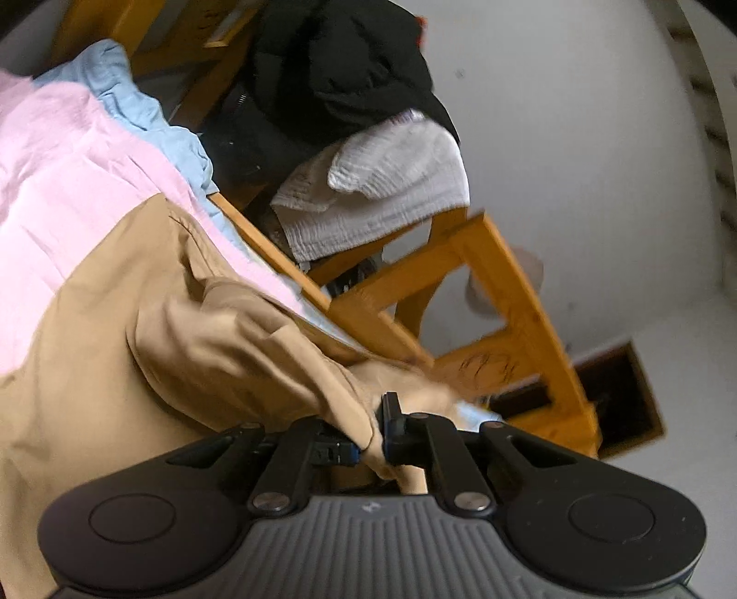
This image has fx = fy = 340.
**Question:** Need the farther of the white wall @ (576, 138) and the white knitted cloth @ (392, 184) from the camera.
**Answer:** The white wall, by depth.

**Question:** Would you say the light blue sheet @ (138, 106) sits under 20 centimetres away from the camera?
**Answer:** no

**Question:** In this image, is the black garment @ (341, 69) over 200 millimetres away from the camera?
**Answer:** yes

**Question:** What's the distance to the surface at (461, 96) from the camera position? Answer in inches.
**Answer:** The surface at (461, 96) sits about 58.5 inches away.

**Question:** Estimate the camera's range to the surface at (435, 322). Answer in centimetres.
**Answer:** Estimated at 243.4 centimetres.

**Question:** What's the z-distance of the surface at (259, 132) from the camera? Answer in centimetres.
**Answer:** Looks like 52.1 centimetres.

